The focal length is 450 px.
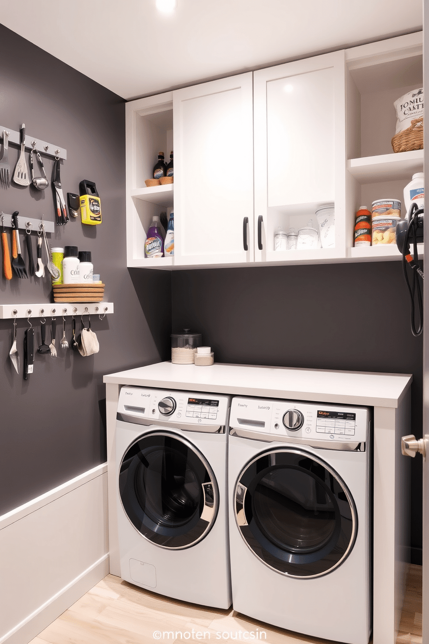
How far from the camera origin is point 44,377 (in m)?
1.84

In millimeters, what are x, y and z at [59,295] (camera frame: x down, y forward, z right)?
(-110, 1850, -642)

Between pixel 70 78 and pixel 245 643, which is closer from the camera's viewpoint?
pixel 245 643

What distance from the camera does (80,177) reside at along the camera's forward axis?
203 cm

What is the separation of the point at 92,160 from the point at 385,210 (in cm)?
134

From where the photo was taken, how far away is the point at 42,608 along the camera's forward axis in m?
1.76

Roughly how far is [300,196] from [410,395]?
1048 mm

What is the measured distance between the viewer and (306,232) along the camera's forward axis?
2.04 m

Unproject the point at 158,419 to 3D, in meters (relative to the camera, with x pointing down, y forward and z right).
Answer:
(0.41, 1.89, -0.24)

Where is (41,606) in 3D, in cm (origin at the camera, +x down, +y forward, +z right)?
(112, 176, -68)

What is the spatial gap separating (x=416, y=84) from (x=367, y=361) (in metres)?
1.29

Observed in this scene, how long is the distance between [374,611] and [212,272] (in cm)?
173

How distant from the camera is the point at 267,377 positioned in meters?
2.05

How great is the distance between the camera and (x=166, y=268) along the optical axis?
2.56m

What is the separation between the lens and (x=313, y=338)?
2322 mm

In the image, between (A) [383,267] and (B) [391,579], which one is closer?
(B) [391,579]

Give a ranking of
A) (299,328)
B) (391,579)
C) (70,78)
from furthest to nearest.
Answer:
(299,328), (70,78), (391,579)

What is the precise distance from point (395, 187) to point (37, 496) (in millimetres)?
2065

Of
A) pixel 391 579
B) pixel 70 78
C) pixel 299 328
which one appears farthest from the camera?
pixel 299 328

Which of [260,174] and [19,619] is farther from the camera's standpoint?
[260,174]

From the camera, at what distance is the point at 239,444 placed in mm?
1736

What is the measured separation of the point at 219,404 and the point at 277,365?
2.25 ft

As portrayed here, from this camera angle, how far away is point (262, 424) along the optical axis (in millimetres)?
1702
